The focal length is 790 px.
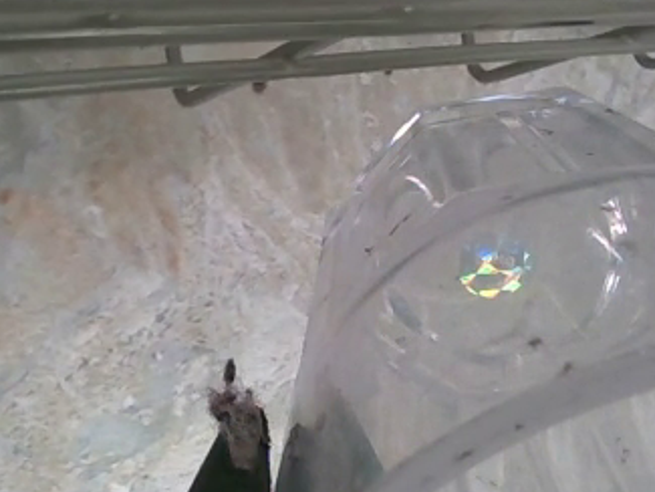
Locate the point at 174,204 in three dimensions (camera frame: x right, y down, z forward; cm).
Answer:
(-4.9, -1.3, 24.8)

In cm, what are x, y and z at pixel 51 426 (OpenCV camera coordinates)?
(-7.9, 5.1, 22.6)

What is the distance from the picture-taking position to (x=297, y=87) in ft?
0.895

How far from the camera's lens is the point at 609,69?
1.168 feet

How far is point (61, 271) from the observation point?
0.752 ft

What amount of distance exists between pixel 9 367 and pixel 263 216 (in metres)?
0.092

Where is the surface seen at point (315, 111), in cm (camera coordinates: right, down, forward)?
(-0.4, -4.7, 27.6)

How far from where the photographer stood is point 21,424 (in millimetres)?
222

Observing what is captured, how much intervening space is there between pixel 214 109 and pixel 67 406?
4.04 inches

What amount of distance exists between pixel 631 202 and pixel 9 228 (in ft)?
0.549

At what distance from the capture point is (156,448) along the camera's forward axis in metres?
0.242

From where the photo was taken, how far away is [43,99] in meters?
0.228

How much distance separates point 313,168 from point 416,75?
60mm

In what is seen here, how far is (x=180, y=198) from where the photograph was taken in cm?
24.9

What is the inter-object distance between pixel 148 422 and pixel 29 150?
0.089 m

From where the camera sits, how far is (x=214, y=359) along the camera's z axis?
0.253 meters

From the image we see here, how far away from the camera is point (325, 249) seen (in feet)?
0.883
